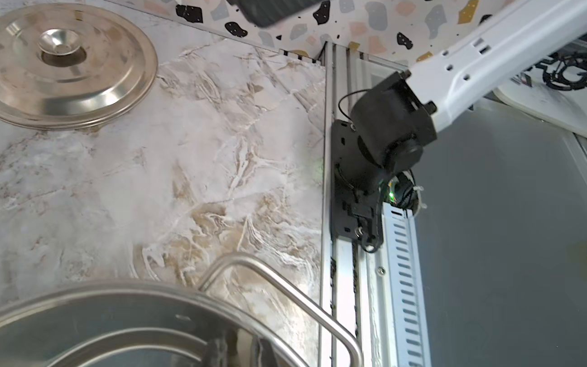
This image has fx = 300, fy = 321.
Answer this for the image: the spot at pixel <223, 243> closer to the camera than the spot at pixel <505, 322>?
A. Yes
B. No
A.

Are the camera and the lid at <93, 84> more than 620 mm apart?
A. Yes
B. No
B.

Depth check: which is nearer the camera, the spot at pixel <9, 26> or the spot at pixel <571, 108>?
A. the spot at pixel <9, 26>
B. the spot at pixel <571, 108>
A.

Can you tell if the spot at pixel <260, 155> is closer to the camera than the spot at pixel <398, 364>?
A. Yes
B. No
B.

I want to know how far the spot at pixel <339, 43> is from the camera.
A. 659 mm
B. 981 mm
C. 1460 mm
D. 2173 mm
A.

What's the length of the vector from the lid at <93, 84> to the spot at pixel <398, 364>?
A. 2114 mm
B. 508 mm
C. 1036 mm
B.

